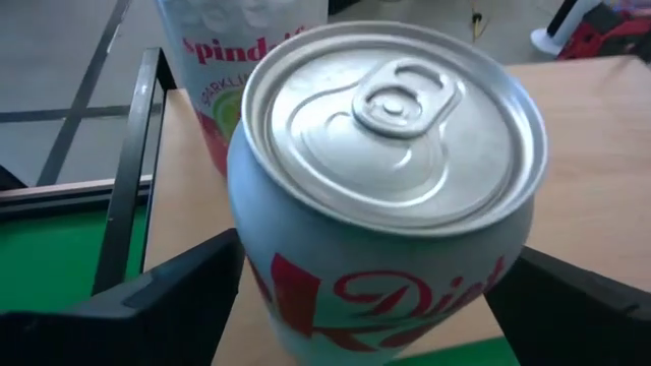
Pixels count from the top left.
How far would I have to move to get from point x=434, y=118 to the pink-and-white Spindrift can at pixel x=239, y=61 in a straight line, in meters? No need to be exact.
distance from point x=434, y=118 to the pink-and-white Spindrift can at pixel x=239, y=61 is roughly 0.08 meters
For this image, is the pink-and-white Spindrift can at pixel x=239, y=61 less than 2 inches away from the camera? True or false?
False
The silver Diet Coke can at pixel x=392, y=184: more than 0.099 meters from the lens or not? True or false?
False
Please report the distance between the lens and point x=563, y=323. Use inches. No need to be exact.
Point x=563, y=323 is at a depth of 3 inches.
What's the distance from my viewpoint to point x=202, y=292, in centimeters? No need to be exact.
Measured from the camera, point x=202, y=292 is 8 centimeters away.
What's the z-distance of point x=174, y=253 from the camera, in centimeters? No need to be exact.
Looking through the camera, point x=174, y=253 is about 17 centimeters away.
